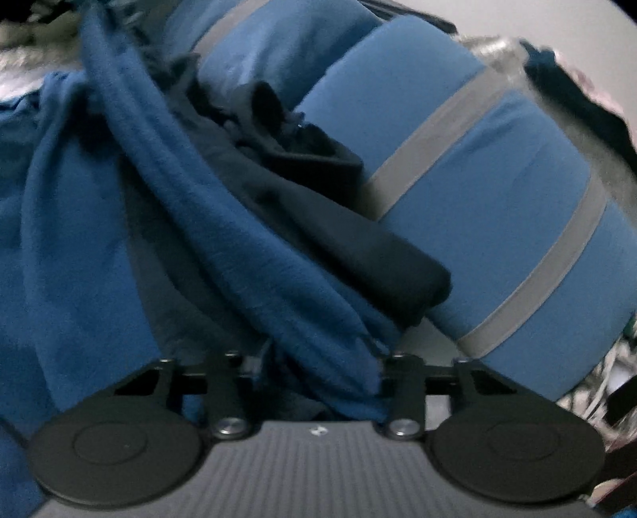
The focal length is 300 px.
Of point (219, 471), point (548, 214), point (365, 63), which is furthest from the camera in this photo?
point (365, 63)

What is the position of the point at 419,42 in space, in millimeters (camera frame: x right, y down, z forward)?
(138, -318, 303)

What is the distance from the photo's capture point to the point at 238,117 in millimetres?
272

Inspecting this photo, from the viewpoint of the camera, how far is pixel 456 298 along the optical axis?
0.326m

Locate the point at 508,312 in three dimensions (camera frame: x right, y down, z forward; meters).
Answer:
(0.228, 0.050, 0.305)

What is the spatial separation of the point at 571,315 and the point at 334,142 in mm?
377

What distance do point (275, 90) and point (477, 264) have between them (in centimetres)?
35.1

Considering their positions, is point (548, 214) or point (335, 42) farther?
point (335, 42)

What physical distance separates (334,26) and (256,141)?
0.260 metres

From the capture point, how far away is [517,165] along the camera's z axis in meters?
0.280

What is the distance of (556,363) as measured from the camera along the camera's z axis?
289 millimetres

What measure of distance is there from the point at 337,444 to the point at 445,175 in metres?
0.326

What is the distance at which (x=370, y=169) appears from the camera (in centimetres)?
33.5

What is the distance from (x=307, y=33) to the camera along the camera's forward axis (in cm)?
33.3

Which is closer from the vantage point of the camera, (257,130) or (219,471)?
(219,471)

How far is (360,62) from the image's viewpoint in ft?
1.074

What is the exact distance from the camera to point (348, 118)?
338 mm

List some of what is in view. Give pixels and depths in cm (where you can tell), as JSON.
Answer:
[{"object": "striped pillow", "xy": [498, 207], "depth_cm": 29.3}, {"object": "dark navy cloth", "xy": [358, 239]}]
